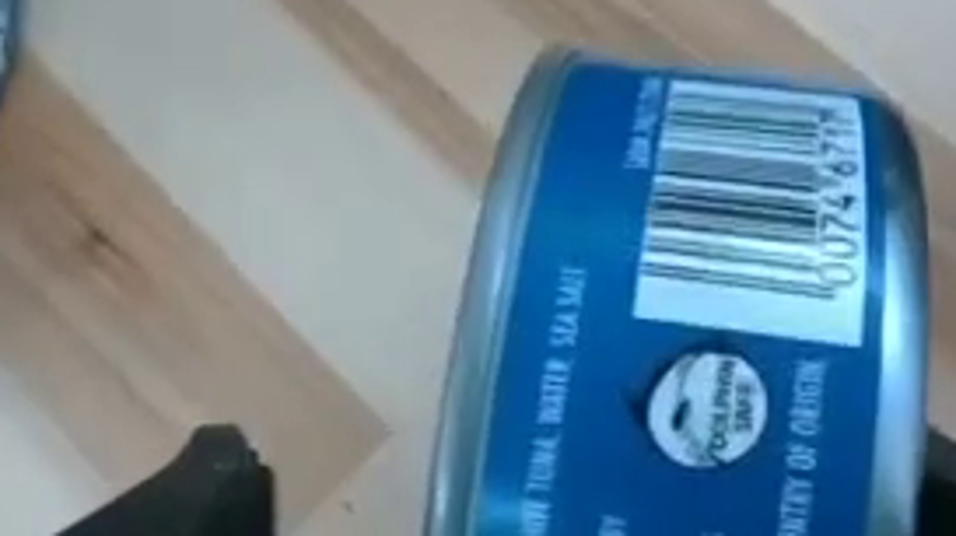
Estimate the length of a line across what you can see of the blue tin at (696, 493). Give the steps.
Physical size ≈ 3.4 cm
Opposite edges: (431, 461), (915, 520)
Size in the image = √((915 − 431)² + (520 − 461)²) = 488 px
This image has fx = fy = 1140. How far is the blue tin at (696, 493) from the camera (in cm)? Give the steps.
Depth = focal length × physical size ÷ size in the image = 1140 × 3.4 ÷ 488 = 7.9 cm
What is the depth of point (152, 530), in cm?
8.2
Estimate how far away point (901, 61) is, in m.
0.169
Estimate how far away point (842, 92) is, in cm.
9.7
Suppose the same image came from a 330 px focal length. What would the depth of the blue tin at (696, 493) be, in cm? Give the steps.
Depth = focal length × physical size ÷ size in the image = 330 × 3.4 ÷ 488 = 2.3 cm
